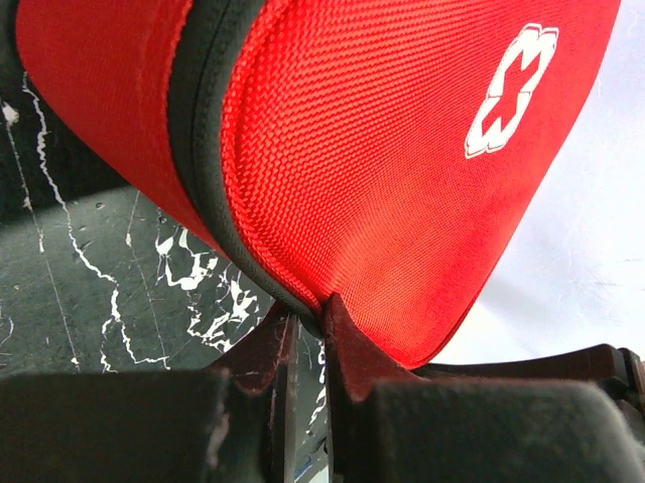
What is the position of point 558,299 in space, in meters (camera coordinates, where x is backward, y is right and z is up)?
(-0.653, 0.407, -0.092)

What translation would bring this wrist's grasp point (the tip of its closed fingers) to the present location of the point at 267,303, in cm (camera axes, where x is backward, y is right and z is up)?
(-12.7, -3.2, -2.3)

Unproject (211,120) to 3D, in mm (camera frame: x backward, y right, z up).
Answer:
(-74, -20, 23)

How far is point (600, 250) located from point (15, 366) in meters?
0.698

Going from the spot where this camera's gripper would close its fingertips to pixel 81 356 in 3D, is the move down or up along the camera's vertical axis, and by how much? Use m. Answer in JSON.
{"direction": "down", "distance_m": 0.034}

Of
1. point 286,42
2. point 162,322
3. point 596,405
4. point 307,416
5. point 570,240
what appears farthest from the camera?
point 570,240

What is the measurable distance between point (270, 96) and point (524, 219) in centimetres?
66.4

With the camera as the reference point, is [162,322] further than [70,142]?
Yes

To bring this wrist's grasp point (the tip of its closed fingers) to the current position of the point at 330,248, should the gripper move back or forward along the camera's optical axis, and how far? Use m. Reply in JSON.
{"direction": "back", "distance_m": 0.032}

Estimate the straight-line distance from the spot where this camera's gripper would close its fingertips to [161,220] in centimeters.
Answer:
8.1

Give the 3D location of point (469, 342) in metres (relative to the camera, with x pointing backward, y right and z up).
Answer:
(-0.810, 0.317, -0.203)

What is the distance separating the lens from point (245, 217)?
9.0 centimetres

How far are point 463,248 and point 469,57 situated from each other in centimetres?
9.8

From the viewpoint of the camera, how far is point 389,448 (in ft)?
0.098

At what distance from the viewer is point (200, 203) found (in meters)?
0.085

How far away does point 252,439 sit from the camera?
4.8cm

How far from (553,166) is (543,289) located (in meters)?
0.211

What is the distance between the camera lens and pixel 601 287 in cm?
60.4

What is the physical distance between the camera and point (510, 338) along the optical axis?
0.742 m

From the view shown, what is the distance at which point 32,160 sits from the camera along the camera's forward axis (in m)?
0.132

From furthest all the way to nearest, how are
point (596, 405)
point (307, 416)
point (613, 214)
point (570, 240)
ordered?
point (570, 240) → point (613, 214) → point (307, 416) → point (596, 405)

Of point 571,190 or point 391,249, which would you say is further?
point 571,190

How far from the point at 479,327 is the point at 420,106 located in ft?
2.467

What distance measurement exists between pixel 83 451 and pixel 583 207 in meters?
0.694

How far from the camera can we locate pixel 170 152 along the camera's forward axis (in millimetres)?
80

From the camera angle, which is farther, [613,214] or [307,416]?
[613,214]

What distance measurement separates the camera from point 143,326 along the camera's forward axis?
20.2cm
